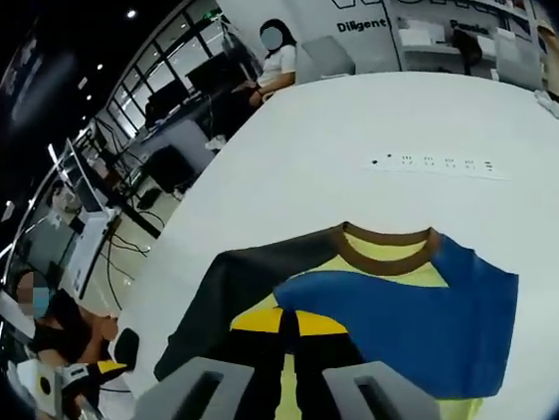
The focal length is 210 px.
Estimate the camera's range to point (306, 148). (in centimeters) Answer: Estimated at 45.2 centimeters.
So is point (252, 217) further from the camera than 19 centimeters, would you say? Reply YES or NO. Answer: YES
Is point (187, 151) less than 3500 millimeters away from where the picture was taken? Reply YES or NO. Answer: YES
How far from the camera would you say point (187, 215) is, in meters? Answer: 0.483 meters, roughly.
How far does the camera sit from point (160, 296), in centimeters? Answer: Roughly 34.5 centimeters.
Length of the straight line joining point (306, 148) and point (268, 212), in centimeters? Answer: Around 18.3 centimeters.
